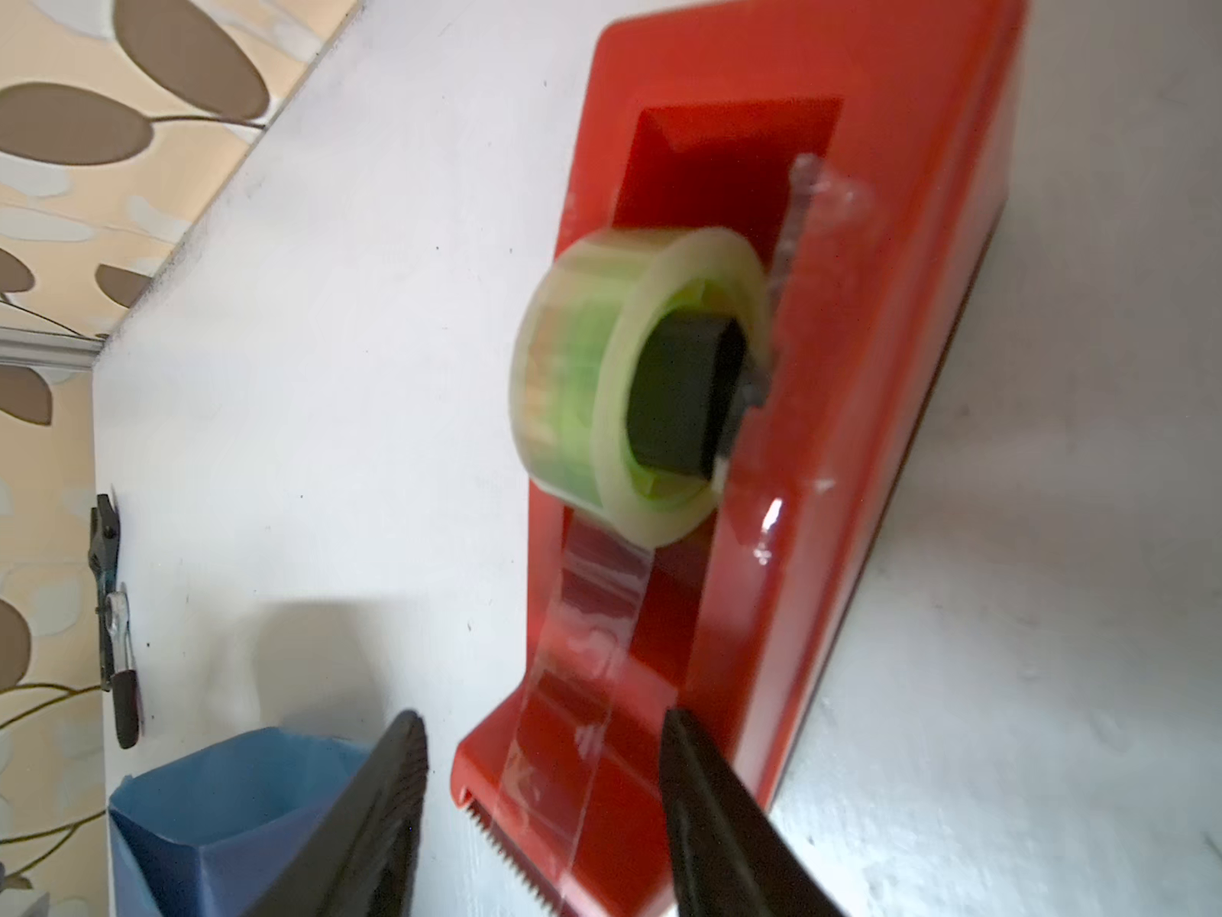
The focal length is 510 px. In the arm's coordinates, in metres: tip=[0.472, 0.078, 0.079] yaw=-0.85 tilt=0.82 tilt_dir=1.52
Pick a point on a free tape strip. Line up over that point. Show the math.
Free tape strip: pixel (587, 635)
Spot straight below the gripper: (539, 739)
Gap right in the picture ≈ 0.003 m
Gap up in the picture ≈ 0.015 m
Picture right, in the arm's axes = (cos(yaw), sin(yaw)) = (cos(-0.85), sin(-0.85)) = (0.660, -0.751)
Picture up, in the arm's axes = (-sin(yaw), cos(yaw)) = (0.751, 0.660)
Move = gap right × picture right + gap up × picture up = 0.003 × (0.660, -0.751) + 0.015 × (0.751, 0.660) = (0.013, 0.008) m
Target = tip + move = (0.472, 0.078) + (0.013, 0.008) = (0.485, 0.086) m
Length of the move = √(0.013² + 0.008²) = 0.015 m
Already lined up (within 0.02 m)? 0.015 < 0.02, so yes
